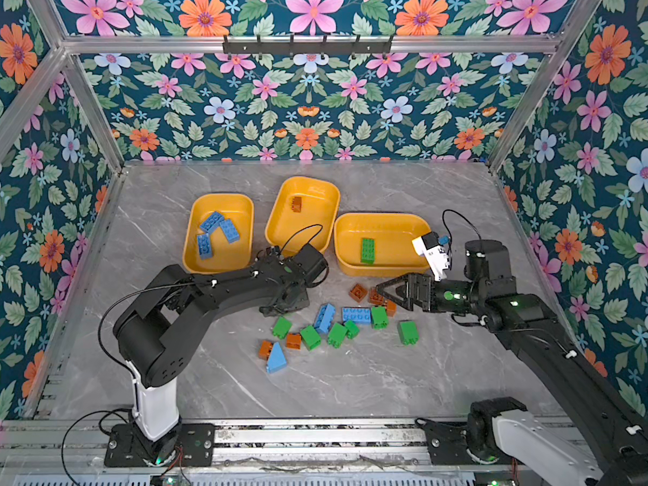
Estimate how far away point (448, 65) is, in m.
1.01
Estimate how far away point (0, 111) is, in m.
0.78
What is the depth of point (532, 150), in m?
1.09
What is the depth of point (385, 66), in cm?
101.4
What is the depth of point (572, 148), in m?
0.94
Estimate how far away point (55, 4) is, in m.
0.89
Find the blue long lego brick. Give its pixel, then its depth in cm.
(216, 217), 106.4 cm
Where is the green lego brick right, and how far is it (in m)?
(408, 330), 0.890 m
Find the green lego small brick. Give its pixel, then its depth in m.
(338, 332), 0.867 m
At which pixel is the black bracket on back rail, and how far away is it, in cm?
(321, 49), 93.3 cm
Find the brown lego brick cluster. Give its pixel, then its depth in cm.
(357, 292), 93.8 cm
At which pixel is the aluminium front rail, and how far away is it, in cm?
(28, 465), 73.3 cm
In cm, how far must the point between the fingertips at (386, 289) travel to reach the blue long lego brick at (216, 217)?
49.4
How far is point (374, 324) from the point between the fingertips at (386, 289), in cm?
14.8
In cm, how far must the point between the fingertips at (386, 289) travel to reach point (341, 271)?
20.1
